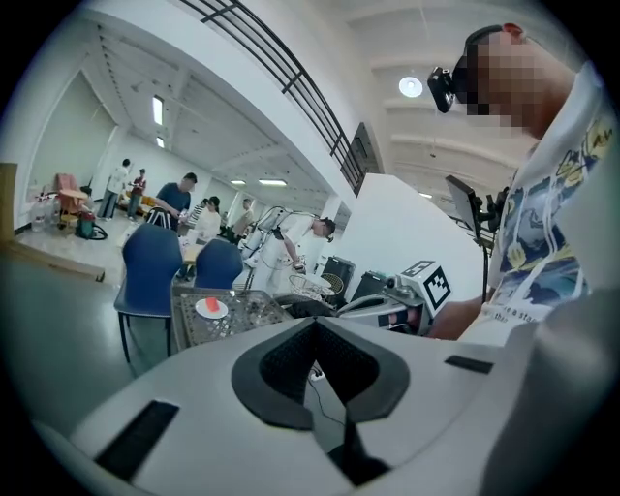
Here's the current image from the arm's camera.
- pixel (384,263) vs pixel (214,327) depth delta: 2.72 m
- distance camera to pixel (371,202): 3.75 m
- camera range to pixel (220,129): 2.26 m
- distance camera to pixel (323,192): 4.09 m
